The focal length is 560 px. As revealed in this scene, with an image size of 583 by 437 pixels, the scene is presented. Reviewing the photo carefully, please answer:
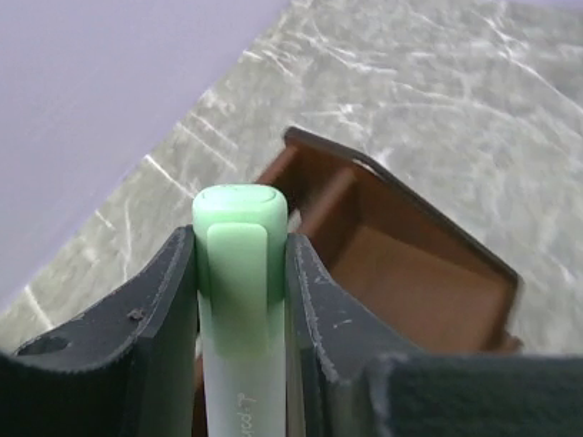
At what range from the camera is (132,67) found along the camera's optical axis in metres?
0.455

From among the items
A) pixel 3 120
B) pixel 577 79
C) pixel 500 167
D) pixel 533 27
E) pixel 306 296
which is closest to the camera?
pixel 306 296

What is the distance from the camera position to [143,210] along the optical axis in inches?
18.17

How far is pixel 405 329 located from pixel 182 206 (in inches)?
9.54

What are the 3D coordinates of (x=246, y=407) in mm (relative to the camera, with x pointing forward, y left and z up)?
(167, 13, -55)

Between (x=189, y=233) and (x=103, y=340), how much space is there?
0.063 meters

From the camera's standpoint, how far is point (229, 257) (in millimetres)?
140

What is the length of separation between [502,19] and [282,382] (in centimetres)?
50.0

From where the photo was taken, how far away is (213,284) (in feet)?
0.469

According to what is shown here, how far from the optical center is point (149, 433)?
0.082 m

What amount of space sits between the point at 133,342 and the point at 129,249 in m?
0.376

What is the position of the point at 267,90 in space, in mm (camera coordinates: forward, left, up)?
(532, 23, 123)

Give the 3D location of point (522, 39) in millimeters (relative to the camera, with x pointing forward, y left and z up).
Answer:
(524, -218, 170)

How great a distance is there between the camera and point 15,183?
0.397 meters

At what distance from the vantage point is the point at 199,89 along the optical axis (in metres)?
0.535

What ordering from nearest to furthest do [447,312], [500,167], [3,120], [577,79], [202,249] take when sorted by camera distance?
[202,249], [447,312], [3,120], [500,167], [577,79]

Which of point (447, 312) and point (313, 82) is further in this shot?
point (313, 82)

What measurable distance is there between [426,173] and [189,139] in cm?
21.3

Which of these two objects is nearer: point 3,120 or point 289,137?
point 289,137

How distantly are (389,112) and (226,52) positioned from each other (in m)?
0.181

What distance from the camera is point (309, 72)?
1.769ft

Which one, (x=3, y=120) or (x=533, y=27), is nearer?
(x=3, y=120)

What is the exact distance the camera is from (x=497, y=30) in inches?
21.14
